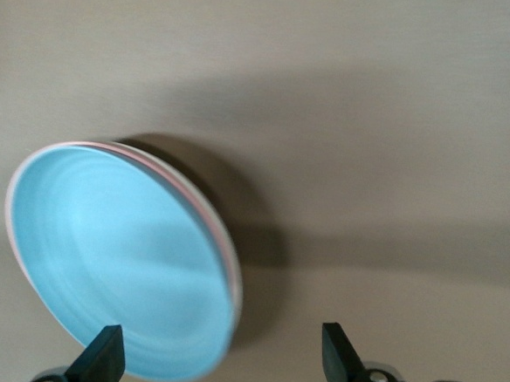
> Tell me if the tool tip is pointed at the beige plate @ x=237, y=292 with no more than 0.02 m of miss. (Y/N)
Y
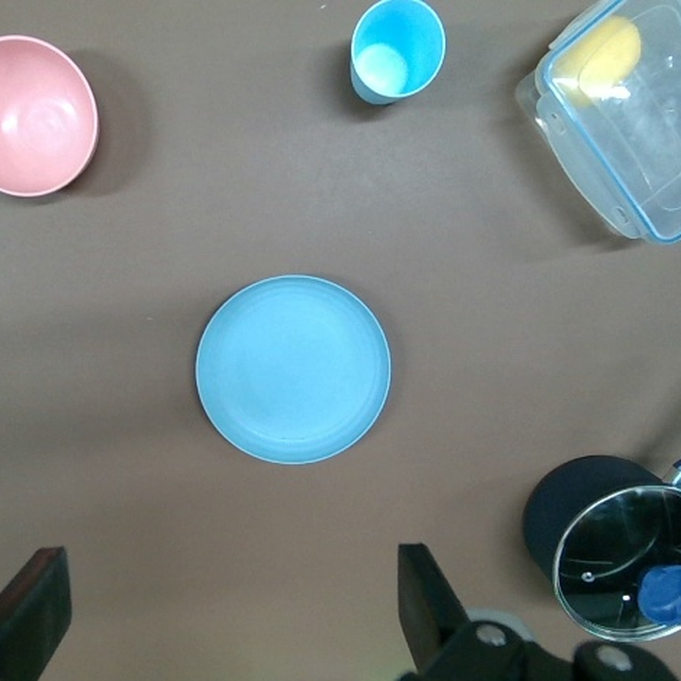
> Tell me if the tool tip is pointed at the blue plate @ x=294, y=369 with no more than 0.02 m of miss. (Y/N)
N
